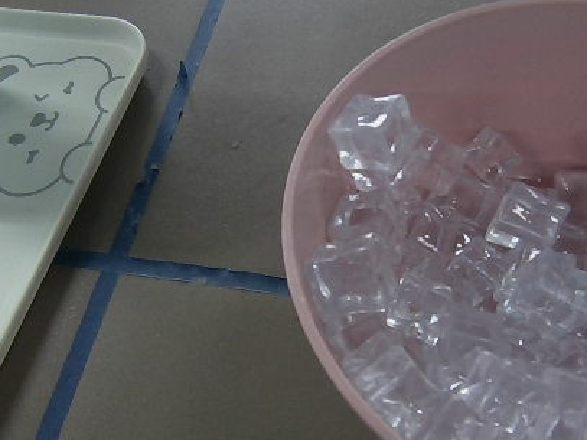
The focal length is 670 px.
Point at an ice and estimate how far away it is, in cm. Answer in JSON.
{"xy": [528, 218], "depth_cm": 26.3}
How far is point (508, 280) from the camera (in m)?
0.25
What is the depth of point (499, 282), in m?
0.26
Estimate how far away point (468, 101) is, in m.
0.28
